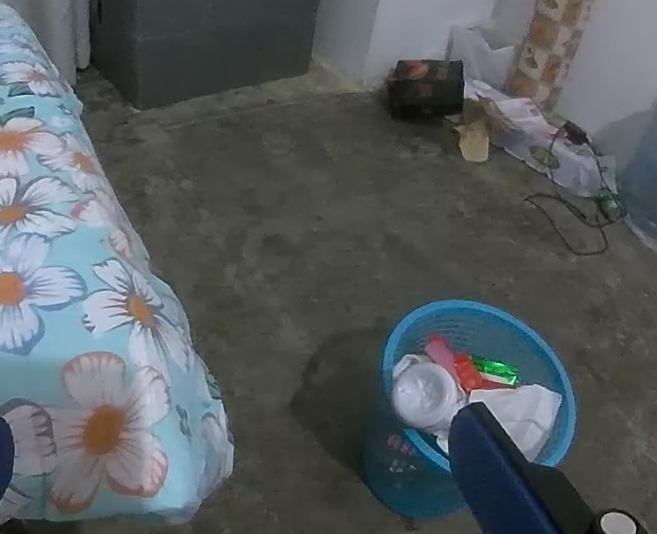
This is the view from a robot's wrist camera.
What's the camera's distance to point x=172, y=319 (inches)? about 10.8 inches
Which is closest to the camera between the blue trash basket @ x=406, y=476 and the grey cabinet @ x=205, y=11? the blue trash basket
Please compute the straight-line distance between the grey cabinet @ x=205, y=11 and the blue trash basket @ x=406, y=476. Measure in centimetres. about 111.2 centimetres
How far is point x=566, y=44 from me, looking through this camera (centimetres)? about 141.8 centimetres
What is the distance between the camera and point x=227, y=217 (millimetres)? about 1043 millimetres
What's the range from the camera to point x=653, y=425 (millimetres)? about 887 millimetres
